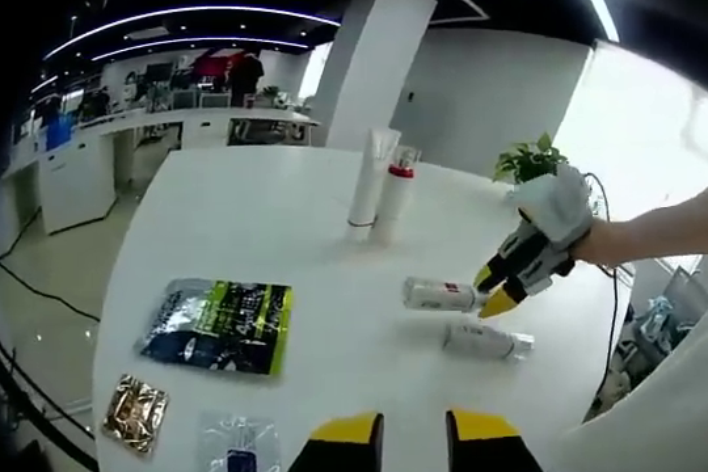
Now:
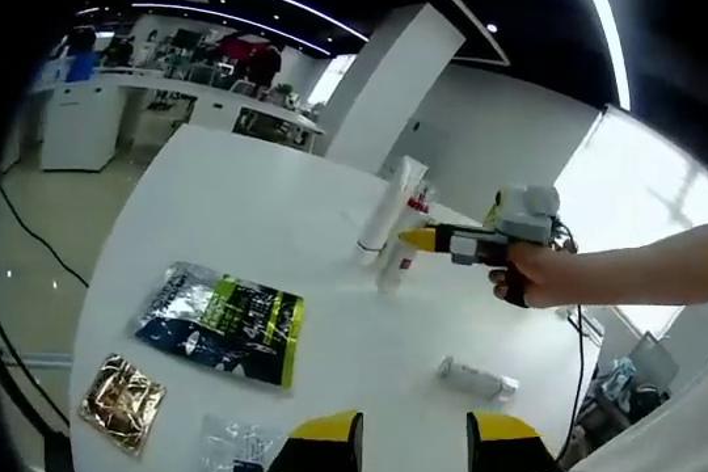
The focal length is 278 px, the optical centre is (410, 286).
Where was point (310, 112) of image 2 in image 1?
[302, 106]
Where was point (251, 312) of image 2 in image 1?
[242, 311]
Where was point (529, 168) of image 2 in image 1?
[531, 115]
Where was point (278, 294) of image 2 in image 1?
[267, 288]
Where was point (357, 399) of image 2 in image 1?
[349, 377]
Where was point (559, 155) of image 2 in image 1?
[559, 98]
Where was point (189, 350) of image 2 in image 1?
[187, 357]
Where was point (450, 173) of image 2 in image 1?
[454, 135]
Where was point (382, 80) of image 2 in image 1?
[363, 59]
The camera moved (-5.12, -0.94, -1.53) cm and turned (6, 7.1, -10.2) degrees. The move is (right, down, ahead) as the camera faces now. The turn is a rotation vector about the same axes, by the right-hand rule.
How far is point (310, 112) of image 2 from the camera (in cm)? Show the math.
Match in image 1: (302, 106)
Lens distortion: too large to triangulate
Depth by eye ≈ 361.2 cm
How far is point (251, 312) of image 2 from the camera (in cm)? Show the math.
Match in image 1: (242, 311)
Lens distortion: too large to triangulate
Depth by eye ≈ 23.5 cm
